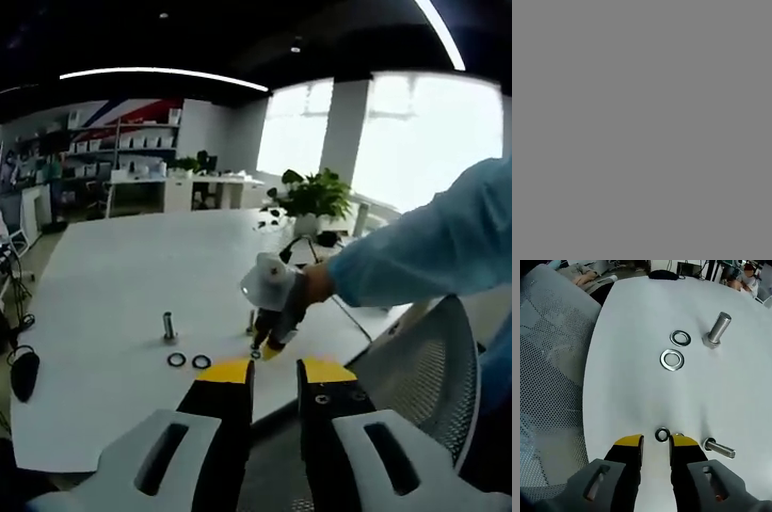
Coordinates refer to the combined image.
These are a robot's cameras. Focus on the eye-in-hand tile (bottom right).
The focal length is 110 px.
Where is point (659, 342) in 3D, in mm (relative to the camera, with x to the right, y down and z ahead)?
(23, -73, 174)

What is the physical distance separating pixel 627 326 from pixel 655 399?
147 millimetres

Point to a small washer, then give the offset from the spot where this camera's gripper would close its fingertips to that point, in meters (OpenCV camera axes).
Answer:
(661, 435), offset (0.004, 0.009, 0.007)

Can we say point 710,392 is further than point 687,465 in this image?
Yes

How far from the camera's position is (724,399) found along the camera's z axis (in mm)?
138

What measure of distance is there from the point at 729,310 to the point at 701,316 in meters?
0.135

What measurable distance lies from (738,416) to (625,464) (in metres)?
0.174

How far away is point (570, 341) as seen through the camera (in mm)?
178

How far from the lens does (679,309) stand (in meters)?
0.197

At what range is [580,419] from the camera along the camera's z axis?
176 mm

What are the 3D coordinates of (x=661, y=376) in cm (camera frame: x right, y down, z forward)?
(2.3, -1.3, 15.7)

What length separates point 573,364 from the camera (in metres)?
0.187

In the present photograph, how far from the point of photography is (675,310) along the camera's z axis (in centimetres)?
19.6

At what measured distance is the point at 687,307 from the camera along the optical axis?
0.199 m

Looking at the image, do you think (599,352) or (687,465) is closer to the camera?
(687,465)

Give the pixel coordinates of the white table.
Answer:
(747, 386)

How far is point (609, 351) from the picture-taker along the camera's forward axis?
179 mm

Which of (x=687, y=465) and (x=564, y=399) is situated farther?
(x=564, y=399)

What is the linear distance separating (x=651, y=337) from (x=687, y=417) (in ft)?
0.459
